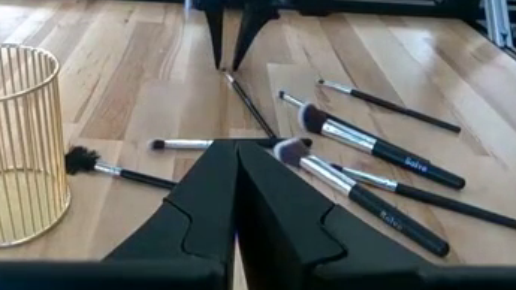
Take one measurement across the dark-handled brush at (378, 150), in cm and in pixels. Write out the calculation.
Real span ≈ 13.4 cm
Endpoints: (300, 113), (459, 189)
Apparent span = sqrt((459 - 300)^2 + (189 - 113)^2) = 176 px
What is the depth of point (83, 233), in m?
0.303
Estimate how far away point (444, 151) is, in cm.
40.5
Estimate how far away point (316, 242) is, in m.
0.063
